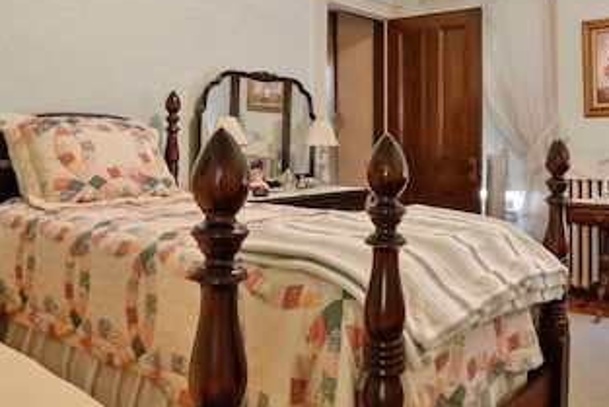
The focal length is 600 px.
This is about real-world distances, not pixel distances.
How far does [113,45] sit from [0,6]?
567 millimetres

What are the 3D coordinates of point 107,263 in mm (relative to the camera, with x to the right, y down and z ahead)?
(-585, 173, 1881)

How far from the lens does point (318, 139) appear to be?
396 cm

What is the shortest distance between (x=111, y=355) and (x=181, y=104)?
1.91 metres

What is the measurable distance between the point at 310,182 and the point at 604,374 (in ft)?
6.61

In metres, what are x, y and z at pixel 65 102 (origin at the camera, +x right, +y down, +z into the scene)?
(-1.16, -0.50, 2.97)

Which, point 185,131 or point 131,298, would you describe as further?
point 185,131

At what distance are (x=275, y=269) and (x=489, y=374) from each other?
69 cm

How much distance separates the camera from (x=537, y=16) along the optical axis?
14.3 ft

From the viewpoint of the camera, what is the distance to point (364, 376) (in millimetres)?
1288

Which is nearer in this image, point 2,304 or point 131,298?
point 131,298

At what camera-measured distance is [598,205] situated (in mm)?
3818

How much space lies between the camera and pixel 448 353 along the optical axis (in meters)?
1.49

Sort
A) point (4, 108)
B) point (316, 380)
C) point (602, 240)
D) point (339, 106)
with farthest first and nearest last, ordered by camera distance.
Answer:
point (339, 106), point (602, 240), point (4, 108), point (316, 380)

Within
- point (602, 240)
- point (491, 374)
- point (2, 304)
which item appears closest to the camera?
point (491, 374)

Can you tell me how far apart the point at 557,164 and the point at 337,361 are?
1.18 meters

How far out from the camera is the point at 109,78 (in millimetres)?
3136

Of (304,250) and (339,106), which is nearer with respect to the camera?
(304,250)

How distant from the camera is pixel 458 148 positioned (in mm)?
4473

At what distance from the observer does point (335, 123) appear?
5317 millimetres

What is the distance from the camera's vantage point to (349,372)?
1.28 metres

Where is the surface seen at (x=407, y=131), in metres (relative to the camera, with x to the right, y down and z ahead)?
(0.84, -0.59, 4.78)

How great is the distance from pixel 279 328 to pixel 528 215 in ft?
11.7
